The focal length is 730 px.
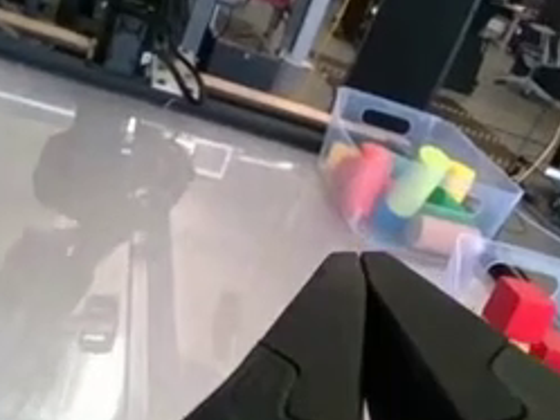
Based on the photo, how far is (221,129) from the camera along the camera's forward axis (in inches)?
29.79

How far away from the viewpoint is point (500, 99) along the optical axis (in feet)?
16.29

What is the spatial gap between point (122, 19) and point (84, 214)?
11.34 inches

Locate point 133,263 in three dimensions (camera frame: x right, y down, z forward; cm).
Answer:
(-9.1, 3.3, 45.8)

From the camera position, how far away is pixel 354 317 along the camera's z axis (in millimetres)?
83

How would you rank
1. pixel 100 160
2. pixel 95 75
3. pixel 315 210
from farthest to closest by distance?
pixel 95 75 > pixel 315 210 > pixel 100 160

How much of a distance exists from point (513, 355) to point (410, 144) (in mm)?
723

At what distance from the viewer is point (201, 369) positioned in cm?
39.1

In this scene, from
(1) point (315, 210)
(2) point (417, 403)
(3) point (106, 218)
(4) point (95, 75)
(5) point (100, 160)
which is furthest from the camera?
(4) point (95, 75)

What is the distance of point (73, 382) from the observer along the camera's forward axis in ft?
1.14

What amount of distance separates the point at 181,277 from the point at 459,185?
261 millimetres

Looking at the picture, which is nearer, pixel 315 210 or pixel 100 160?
pixel 100 160

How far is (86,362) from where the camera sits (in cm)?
36.2

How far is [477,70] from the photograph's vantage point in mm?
5105

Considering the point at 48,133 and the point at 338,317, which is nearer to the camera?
the point at 338,317

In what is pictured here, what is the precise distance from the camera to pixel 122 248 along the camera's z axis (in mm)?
470

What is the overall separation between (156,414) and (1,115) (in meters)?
0.34

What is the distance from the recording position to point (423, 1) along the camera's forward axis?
359.0cm

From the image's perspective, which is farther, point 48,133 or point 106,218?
point 48,133

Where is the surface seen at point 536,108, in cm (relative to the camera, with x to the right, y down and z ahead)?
(167.2, -66.3, 471.3)

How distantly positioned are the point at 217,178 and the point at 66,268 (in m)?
0.23

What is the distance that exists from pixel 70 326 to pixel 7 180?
0.515 feet

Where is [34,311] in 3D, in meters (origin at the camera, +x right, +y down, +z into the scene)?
(-0.127, 0.052, 0.382)
